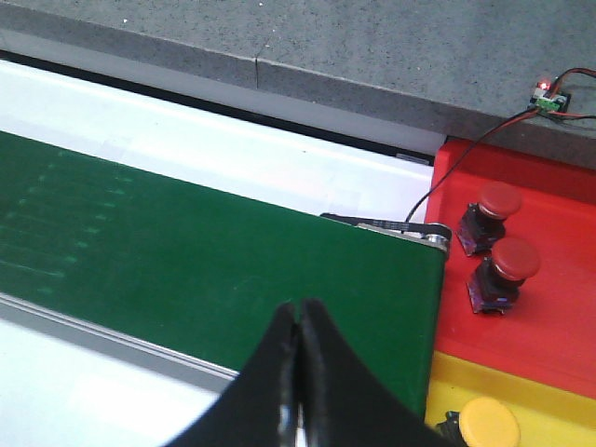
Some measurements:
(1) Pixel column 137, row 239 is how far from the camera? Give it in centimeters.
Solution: About 38 cm.
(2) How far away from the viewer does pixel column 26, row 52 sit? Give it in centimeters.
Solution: About 62 cm.
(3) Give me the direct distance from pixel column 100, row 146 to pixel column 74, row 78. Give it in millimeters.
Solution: About 140 mm.
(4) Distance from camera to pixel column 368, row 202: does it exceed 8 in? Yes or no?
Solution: Yes.
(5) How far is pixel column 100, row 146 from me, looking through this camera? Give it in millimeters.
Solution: About 539 mm.
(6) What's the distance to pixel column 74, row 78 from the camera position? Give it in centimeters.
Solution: About 61 cm.
